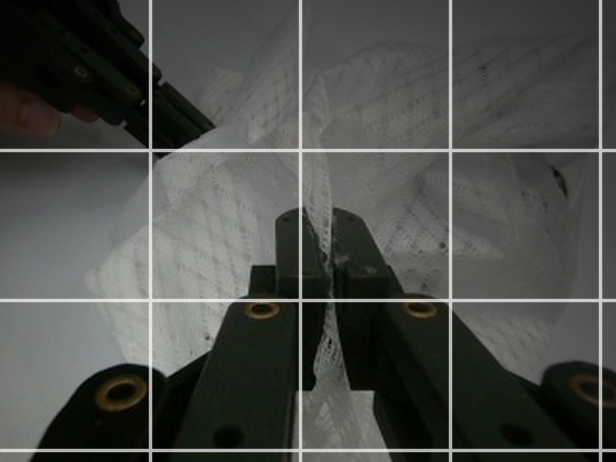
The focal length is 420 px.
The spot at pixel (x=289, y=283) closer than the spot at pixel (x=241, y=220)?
yes

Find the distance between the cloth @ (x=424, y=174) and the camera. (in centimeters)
14.7

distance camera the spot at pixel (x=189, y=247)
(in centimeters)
14.3

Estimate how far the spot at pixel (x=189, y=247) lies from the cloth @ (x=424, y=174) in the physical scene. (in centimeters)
8.5

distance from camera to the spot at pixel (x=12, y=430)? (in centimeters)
15.8

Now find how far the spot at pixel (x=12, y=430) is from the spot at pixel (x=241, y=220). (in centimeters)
12.6

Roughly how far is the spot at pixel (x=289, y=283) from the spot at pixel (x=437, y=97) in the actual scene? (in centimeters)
10.0

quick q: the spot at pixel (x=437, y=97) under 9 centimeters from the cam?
no

